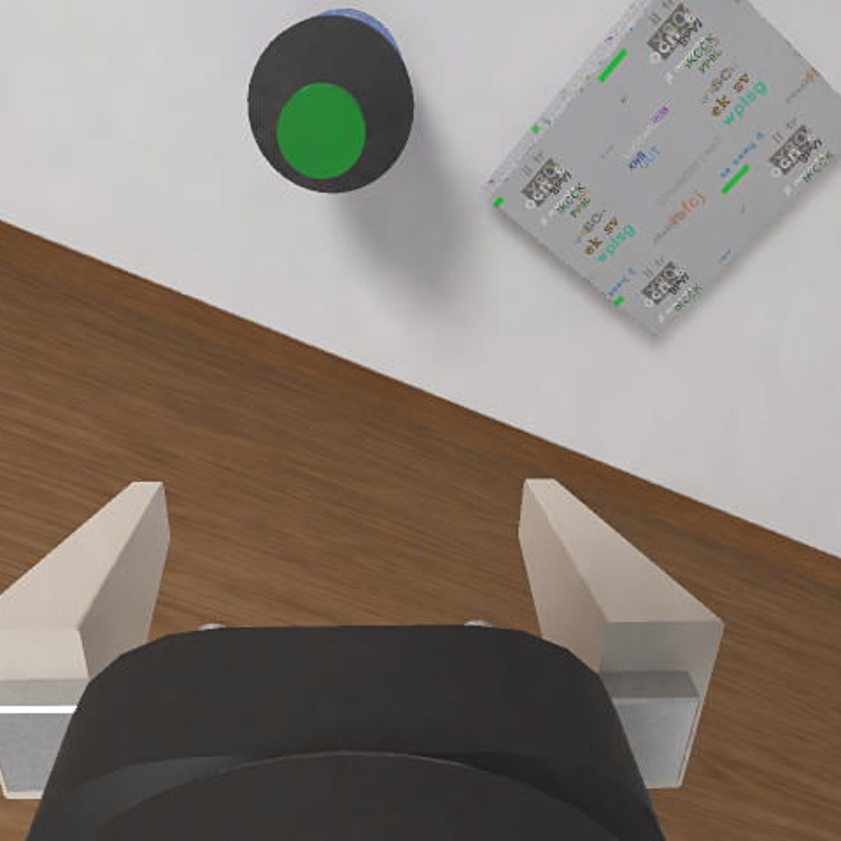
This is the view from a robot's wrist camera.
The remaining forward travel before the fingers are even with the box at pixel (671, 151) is 32.9 cm.
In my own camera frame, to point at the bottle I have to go up.
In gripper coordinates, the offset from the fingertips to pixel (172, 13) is 9.4 cm to the left, 8.1 cm up and 37.5 cm forward.
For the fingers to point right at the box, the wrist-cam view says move up.
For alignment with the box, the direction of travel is right.
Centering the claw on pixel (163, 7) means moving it 9.9 cm to the left and 8.4 cm up.
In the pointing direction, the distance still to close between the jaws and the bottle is 15.4 cm.
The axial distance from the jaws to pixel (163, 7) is 37.6 cm.
